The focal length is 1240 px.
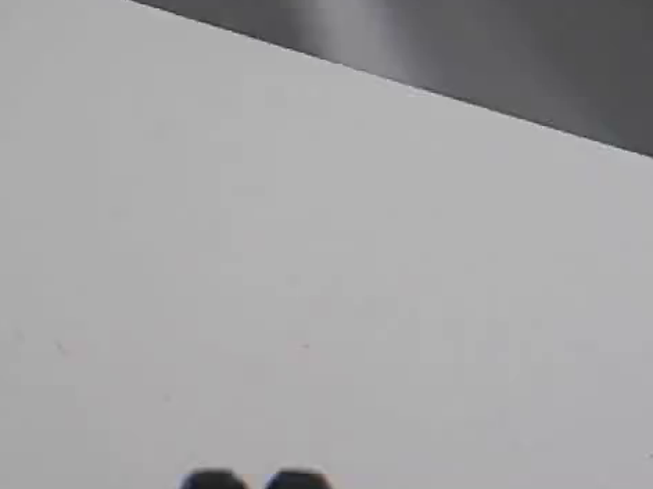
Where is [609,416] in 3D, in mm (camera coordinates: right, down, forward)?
(110, 67, 492)

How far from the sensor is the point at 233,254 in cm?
50.7

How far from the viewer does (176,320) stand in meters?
0.455

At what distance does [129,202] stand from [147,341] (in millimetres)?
95

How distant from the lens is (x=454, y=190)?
2.045 feet

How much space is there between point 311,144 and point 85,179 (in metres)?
0.137

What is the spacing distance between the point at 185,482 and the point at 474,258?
228 mm

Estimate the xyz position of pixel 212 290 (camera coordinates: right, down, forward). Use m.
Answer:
(-0.044, 0.018, 0.479)

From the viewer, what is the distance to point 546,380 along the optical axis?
500 millimetres

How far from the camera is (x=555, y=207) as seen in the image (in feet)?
2.116

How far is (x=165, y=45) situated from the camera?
0.664 meters

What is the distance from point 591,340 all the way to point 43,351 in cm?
24.4

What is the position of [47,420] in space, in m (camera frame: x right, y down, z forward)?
(-0.088, 0.056, 0.385)

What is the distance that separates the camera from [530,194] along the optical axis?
0.649 metres

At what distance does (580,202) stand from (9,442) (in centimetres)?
37.6

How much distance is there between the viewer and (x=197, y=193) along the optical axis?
0.539m

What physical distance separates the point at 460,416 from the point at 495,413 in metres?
0.016

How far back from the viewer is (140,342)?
0.436 meters
